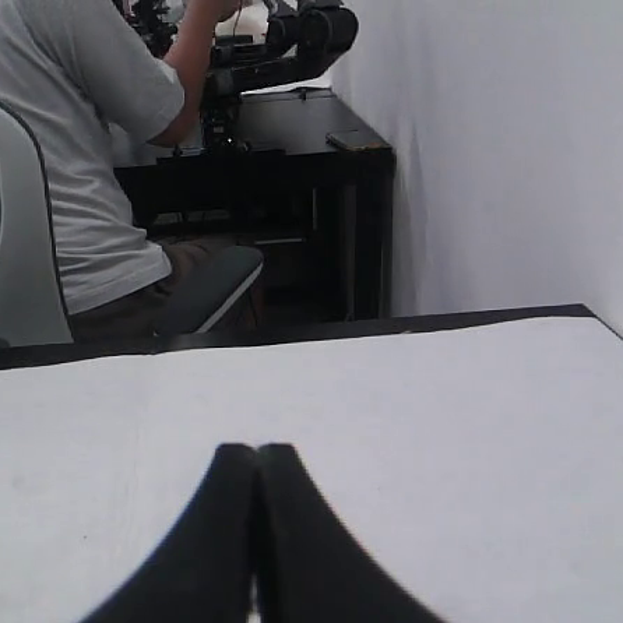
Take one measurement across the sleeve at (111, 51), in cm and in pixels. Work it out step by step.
True size ≈ 10.7 cm
Endpoints: (76, 83), (134, 31)
Size in pixels = √((134 - 76)² + (83 - 31)²) = 78 px
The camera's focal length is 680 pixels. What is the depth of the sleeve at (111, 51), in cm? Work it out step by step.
Distance = focal length × true size / size in pixels = 680 × 10.7 / 78 = 93.3 cm
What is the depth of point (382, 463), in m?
0.44
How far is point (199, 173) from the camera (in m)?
1.38
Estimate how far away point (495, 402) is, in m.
0.50
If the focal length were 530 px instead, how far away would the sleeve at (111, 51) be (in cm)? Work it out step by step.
Distance = focal length × true size / size in pixels = 530 × 10.7 / 78 = 72.7 cm
